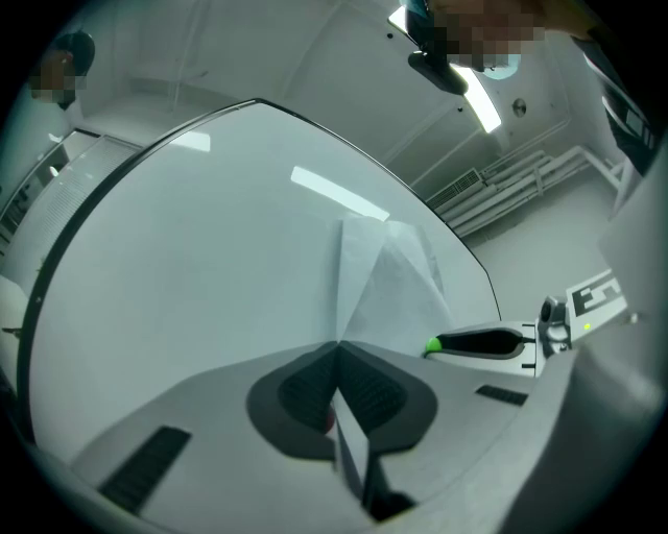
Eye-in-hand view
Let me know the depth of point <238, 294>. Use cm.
8.8cm
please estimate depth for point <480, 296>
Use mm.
383mm
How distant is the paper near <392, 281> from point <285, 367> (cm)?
13.8cm
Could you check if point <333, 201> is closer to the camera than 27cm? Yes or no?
yes
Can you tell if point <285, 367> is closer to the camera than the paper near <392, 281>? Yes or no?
yes
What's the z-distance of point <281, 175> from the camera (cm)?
15.1cm
